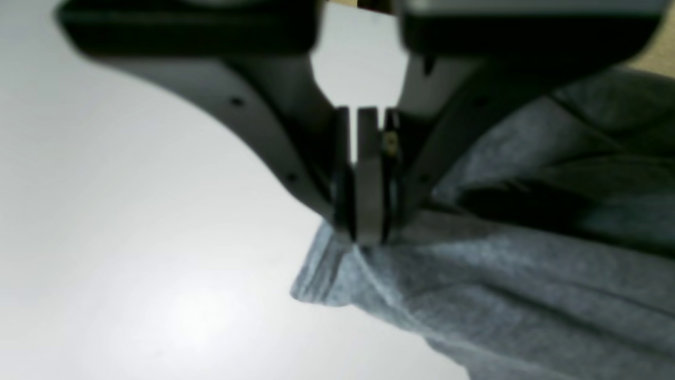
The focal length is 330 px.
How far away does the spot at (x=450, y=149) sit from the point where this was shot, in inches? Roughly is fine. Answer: 3 in
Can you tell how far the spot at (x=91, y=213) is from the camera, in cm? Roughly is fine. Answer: 26 cm
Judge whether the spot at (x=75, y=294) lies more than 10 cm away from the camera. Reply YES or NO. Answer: YES
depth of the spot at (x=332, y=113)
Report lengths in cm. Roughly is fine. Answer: 10 cm
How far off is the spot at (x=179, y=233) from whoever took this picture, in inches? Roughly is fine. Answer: 9 in
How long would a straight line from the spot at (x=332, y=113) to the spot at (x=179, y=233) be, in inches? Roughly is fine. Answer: 7 in
